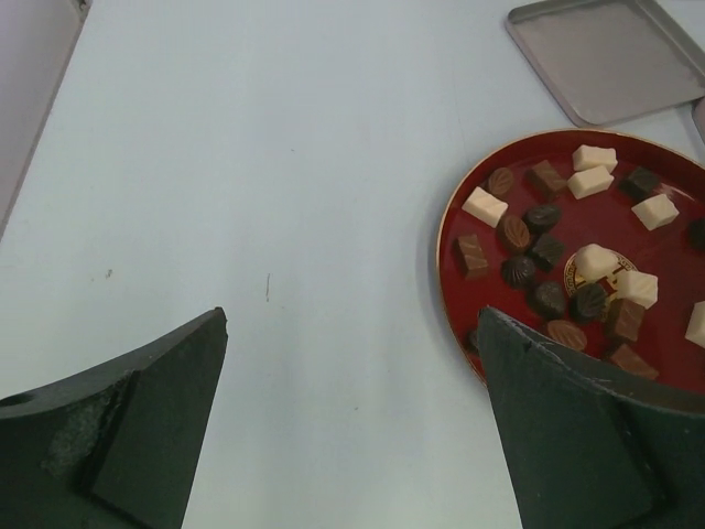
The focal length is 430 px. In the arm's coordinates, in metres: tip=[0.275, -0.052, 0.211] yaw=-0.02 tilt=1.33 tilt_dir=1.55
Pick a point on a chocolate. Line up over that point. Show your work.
Chocolate: at (514, 231)
Going straight down, the gripper lands at: (351, 404)
Error right in the image ≈ 0.143 m
Error up in the image ≈ 0.142 m
Image right, in the arm's axes = (cos(yaw), sin(yaw)) = (cos(-0.02), sin(-0.02)) = (1.000, -0.020)
Image up, in the arm's axes = (-sin(yaw), cos(yaw)) = (0.020, 1.000)
Move = error right * image right + error up * image up = 0.143 * (1.000, -0.020) + 0.142 * (0.020, 1.000) = (0.146, 0.139) m
New position = tip + move = (0.275, -0.052) + (0.146, 0.139) = (0.421, 0.087) m
Distance to move = sqrt(0.146^2 + 0.139^2) = 0.202 m
Lined up already (within 0.02 m)? 0.202 >= 0.02, so no
